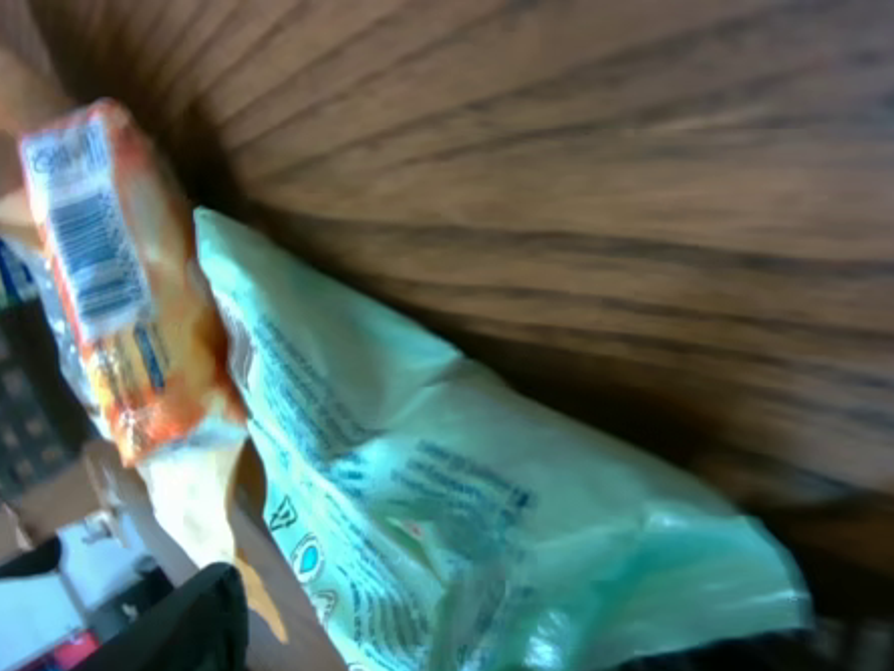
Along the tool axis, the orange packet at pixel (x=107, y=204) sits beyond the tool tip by 6cm.
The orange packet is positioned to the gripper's left.
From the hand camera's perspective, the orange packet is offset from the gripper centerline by 4cm up.
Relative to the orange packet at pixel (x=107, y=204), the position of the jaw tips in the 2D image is lower.
